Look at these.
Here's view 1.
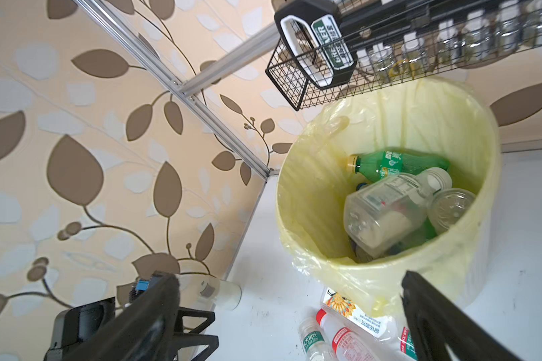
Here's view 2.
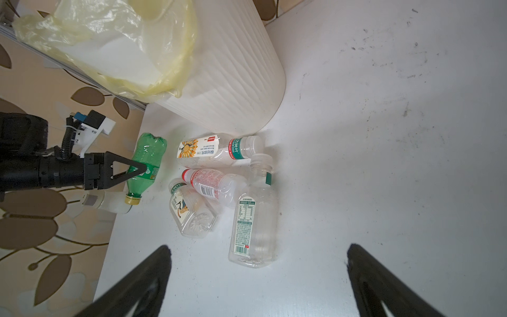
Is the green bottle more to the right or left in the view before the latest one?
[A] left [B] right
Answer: B
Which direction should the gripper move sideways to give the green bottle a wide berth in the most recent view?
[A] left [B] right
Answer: B
